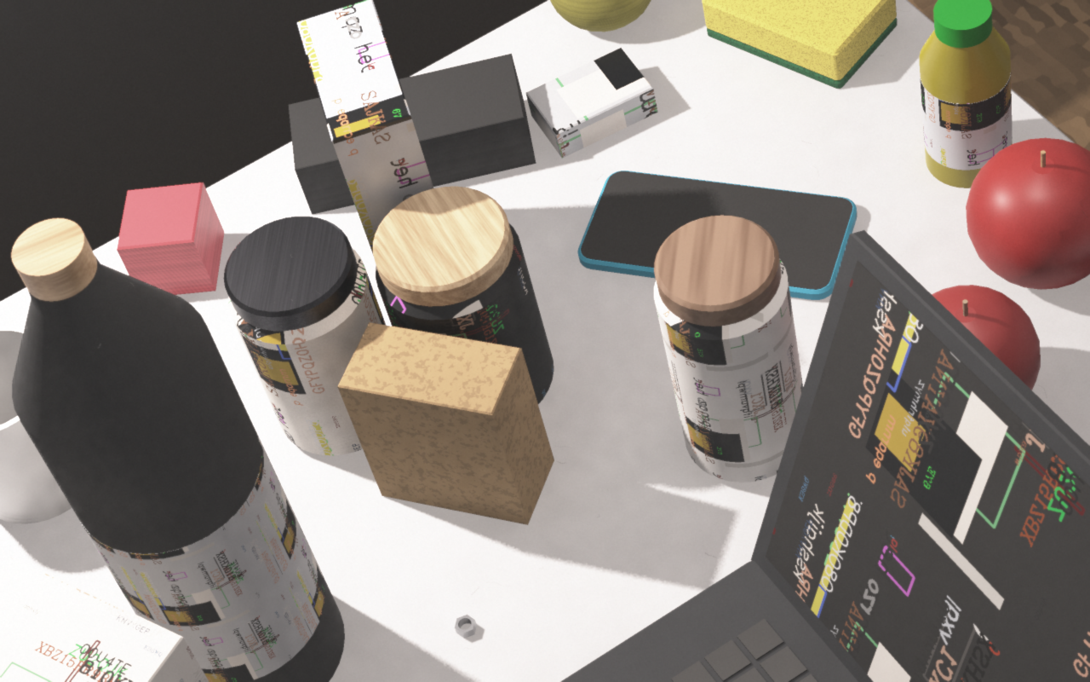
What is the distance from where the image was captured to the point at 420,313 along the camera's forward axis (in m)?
1.111

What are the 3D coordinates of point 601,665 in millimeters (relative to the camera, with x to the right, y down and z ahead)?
(27, 156, 1073)

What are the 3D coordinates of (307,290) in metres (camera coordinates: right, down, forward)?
(-0.118, -0.025, 1.108)

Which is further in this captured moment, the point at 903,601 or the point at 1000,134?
the point at 1000,134

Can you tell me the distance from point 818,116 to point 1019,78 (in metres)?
1.027

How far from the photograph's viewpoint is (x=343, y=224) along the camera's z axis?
130.1cm

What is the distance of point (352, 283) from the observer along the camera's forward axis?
1119mm

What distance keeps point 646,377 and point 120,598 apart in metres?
0.300

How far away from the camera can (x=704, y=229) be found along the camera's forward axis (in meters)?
1.060

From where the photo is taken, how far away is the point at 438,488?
114.6cm

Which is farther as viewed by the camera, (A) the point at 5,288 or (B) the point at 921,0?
(B) the point at 921,0

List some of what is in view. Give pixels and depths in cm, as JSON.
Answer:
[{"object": "cube", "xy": [172, 238], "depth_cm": 125.5}, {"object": "jar", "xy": [461, 274], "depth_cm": 109.8}]

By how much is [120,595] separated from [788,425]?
0.358 m

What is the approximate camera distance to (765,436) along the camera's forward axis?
1.105 meters

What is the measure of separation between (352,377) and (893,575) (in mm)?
284

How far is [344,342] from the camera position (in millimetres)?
1127

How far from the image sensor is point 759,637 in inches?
41.97

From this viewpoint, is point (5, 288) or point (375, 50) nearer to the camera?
point (375, 50)
